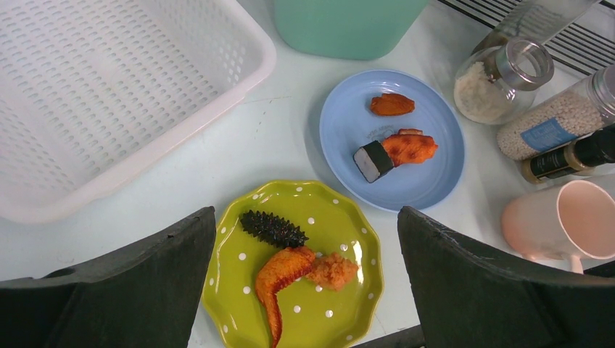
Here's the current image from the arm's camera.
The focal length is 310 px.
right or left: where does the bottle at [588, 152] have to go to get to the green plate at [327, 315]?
left
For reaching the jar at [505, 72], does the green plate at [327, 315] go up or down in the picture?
up
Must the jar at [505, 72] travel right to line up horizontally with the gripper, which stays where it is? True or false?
false
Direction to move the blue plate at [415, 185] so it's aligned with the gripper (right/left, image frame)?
left
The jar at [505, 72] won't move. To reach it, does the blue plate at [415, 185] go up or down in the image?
up
